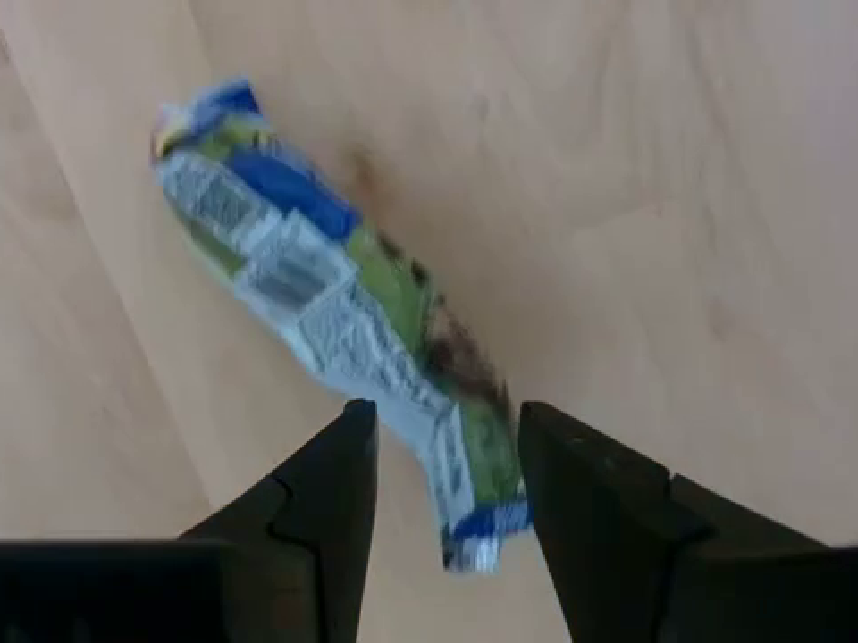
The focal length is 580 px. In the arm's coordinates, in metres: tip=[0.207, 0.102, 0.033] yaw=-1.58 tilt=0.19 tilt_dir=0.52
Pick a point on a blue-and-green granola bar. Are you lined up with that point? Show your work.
Blue-and-green granola bar: pixel (338, 322)
Going straight down, the gripper lands at: (451, 404)
Error right in the picture ~ -0.024 m
Error up in the picture ~ 0.017 m
Picture right, in the arm's axes = (cos(yaw), sin(yaw)) = (cos(-1.58), sin(-1.58)) = (-0.009, -1.000)
Picture up, in the arm's axes = (-sin(yaw), cos(yaw)) = (1.000, -0.009)
Move = error right * picture right + error up * picture up = -0.024 * (-0.009, -1.000) + 0.017 * (1.000, -0.009) = (0.017, 0.024) m
Target = tip + move = (0.207, 0.102) + (0.017, 0.024) = (0.224, 0.126) m
Length of the move = sqrt(0.017**2 + 0.024**2) = 0.029 m
Lined up (within 0.02 m)? 0.029 >= 0.02, so no
